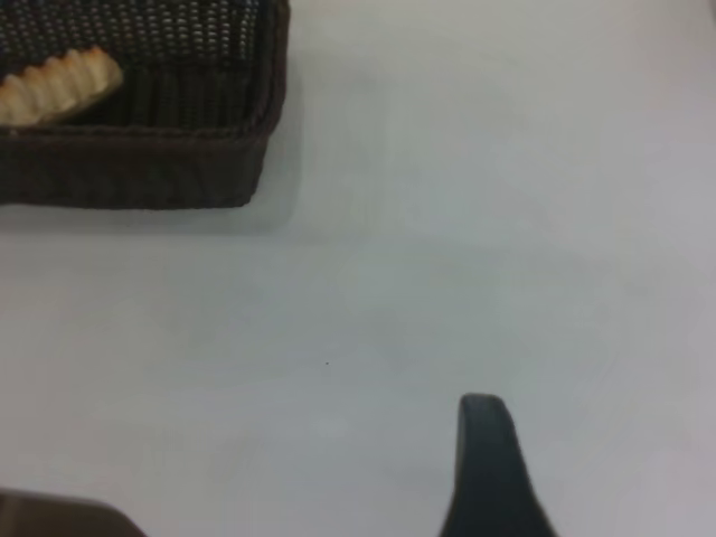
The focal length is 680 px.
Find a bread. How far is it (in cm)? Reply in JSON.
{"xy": [56, 87], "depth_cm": 55.3}
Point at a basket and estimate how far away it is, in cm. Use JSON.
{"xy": [134, 168], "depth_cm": 49.7}
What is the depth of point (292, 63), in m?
0.659
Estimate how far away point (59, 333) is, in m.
0.505
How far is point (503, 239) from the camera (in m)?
0.563
